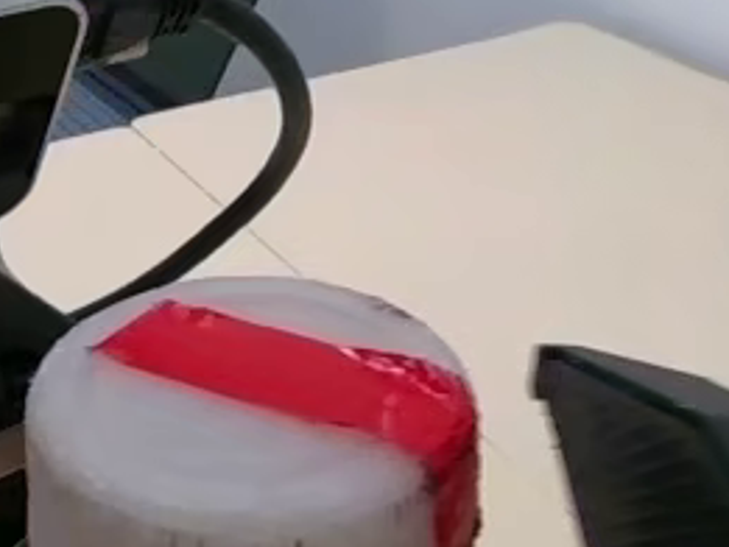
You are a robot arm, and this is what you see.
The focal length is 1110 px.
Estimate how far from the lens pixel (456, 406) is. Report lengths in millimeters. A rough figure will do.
92 mm
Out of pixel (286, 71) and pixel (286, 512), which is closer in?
Pixel (286, 512)
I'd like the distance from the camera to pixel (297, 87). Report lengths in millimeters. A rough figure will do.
186 mm
